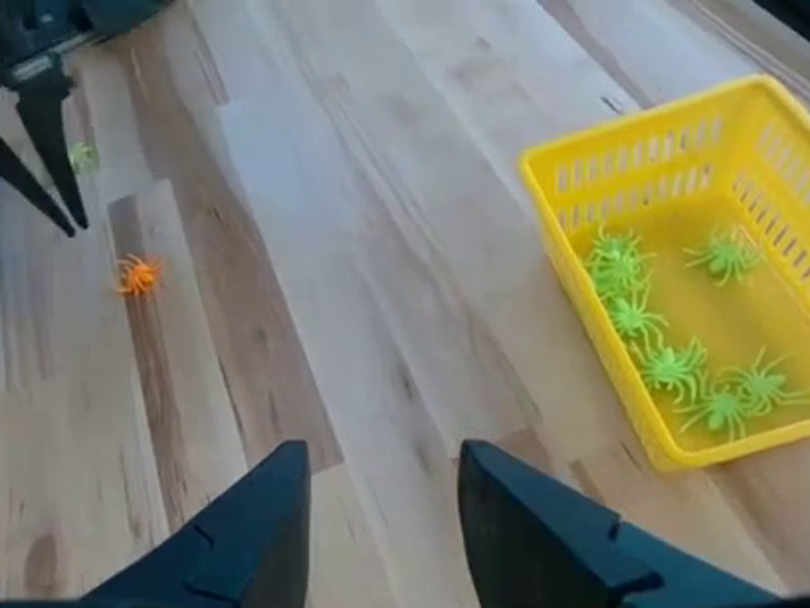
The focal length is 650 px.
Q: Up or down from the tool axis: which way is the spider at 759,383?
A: down
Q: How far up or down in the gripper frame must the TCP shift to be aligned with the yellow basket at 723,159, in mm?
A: up by 38 mm
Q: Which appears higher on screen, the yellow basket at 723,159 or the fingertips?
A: the yellow basket at 723,159
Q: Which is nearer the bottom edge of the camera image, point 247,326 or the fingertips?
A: the fingertips
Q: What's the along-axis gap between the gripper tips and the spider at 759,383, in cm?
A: around 14.5 cm
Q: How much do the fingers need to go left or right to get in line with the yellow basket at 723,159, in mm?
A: right by 169 mm
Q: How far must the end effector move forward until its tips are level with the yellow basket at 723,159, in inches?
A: around 8.4 in
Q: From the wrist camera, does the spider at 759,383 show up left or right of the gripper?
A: right
